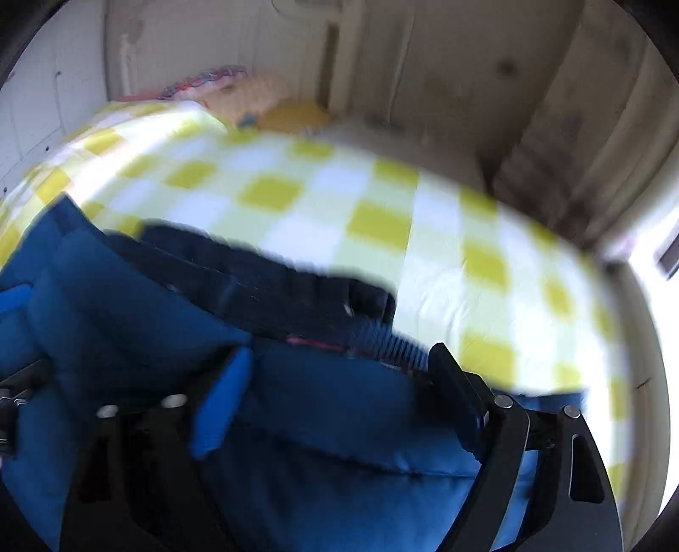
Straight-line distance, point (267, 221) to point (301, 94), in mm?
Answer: 945mm
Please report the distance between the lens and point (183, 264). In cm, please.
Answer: 14.8cm
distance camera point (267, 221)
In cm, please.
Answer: 23.0cm
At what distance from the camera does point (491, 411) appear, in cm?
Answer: 6.8cm
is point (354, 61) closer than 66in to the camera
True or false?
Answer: true
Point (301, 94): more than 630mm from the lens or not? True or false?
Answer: true
